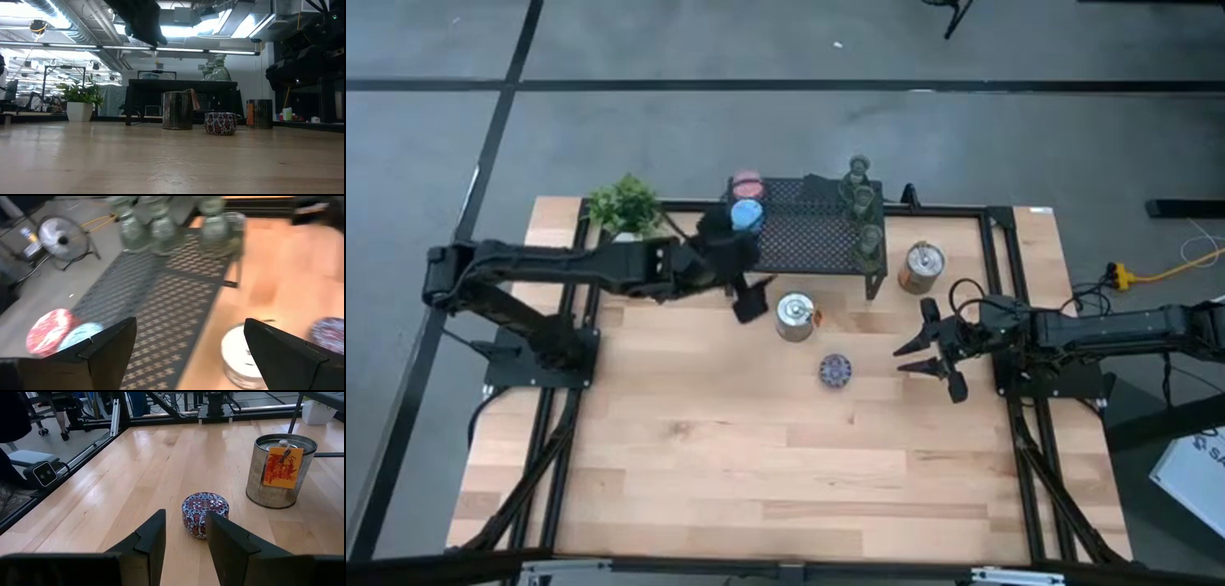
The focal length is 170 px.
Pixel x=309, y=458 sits two hundred twenty-four millimetres from the camera.
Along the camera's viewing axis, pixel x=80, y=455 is five hundred twelve millimetres out.
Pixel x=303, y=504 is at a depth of two hundred sixty-eight millimetres.
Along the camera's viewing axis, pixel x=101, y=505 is three hundred twenty-four millimetres out.
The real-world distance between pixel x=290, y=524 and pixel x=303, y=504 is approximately fifty-five millimetres.
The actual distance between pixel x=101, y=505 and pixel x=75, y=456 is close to two hundred seventy-six millimetres.
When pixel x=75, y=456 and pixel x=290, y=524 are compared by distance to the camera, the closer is pixel x=290, y=524.
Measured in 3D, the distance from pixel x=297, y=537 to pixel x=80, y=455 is five hundred forty millimetres.
